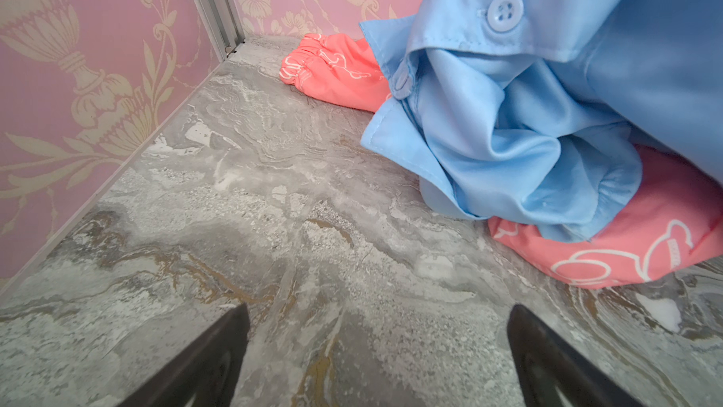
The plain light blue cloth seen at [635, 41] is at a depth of 102 millimeters.
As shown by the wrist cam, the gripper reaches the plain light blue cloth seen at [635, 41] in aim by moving up.
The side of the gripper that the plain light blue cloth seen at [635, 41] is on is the right.
